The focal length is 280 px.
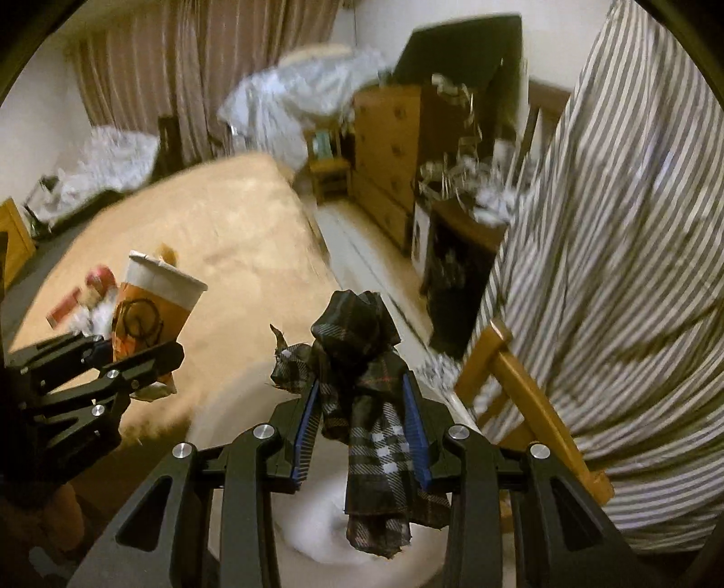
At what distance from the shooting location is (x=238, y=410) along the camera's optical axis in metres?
0.261

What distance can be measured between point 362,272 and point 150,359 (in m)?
1.166

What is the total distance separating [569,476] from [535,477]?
11 mm

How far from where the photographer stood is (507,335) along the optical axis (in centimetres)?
29.7

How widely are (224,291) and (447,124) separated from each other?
1.016 meters

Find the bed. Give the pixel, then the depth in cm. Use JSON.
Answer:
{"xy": [217, 235], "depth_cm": 53.4}

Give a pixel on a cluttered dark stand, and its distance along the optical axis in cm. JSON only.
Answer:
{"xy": [457, 235], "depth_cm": 75.7}

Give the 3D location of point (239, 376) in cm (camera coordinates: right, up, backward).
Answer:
(-13.1, -7.5, -27.3)

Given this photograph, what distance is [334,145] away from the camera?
1802mm

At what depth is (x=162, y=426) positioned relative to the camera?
25.5 centimetres

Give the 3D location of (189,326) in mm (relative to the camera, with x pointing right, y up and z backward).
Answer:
(-243, -27, -340)

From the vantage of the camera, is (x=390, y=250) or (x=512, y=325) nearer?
(x=512, y=325)

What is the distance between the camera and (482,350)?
301 mm

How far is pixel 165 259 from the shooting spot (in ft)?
1.540

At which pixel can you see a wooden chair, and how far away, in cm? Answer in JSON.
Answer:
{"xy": [520, 385], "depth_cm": 27.9}

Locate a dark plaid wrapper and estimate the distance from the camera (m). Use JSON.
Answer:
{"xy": [366, 385], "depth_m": 0.113}

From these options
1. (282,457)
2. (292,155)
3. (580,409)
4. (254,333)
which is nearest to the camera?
(282,457)

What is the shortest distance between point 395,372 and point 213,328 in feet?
0.996

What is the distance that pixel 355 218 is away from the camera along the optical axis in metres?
1.695

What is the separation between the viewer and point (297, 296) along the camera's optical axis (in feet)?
1.250

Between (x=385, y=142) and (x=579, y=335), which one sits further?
(x=385, y=142)

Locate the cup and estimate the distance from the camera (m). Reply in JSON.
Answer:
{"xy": [153, 308], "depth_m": 0.152}

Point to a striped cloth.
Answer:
[624, 271]
